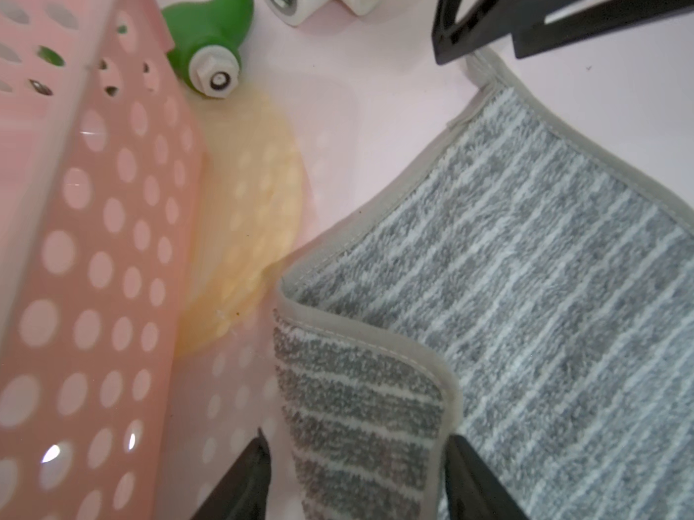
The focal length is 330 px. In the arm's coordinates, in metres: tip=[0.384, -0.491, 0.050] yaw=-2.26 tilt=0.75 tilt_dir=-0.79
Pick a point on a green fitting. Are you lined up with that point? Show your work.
Green fitting: at (207, 25)
Going straight down, the gripper lands at: (350, 431)
Error right in the image ≈ -0.066 m
Error up in the image ≈ 0.158 m
Image right, in the arm's axes = (cos(yaw), sin(yaw)) = (cos(-2.26), sin(-2.26)) = (-0.636, -0.772)
Image up, in the arm's axes = (-sin(yaw), cos(yaw)) = (0.772, -0.636)
Move = error right * image right + error up * image up = -0.066 * (-0.636, -0.772) + 0.158 * (0.772, -0.636) = (0.164, -0.050) m
Goal = tip + move = (0.384, -0.491) + (0.164, -0.050) = (0.548, -0.541) m
Distance to move = sqrt(0.164^2 + (-0.050)^2) = 0.171 m
Lined up (within 0.02 m)? 0.171 >= 0.02, so no
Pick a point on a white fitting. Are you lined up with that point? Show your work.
White fitting: at (296, 5)
Going straight down, the gripper lands at: (350, 431)
Error right in the image ≈ -0.029 m
Error up in the image ≈ 0.185 m
Image right, in the arm's axes = (cos(yaw), sin(yaw)) = (cos(-2.26), sin(-2.26)) = (-0.636, -0.772)
Image up, in the arm's axes = (-sin(yaw), cos(yaw)) = (0.772, -0.636)
Move = error right * image right + error up * image up = -0.029 * (-0.636, -0.772) + 0.185 * (0.772, -0.636) = (0.161, -0.095) m
Goal = tip + move = (0.384, -0.491) + (0.161, -0.095) = (0.545, -0.586) m
Distance to move = sqrt(0.161^2 + (-0.095)^2) = 0.187 m
Lined up (within 0.02 m)? 0.187 >= 0.02, so no
